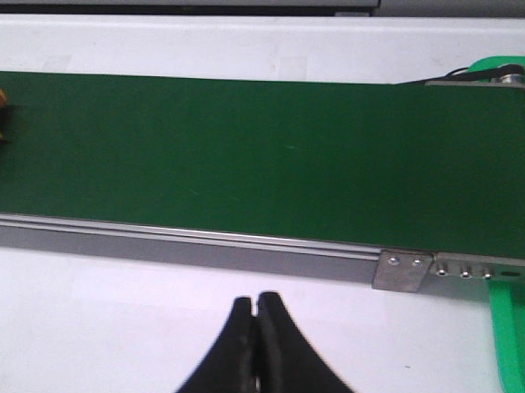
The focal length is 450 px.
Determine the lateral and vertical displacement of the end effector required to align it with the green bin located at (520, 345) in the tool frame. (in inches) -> Right 7.4 in, down 5.4 in
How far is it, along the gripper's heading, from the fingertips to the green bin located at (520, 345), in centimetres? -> 17.5 cm
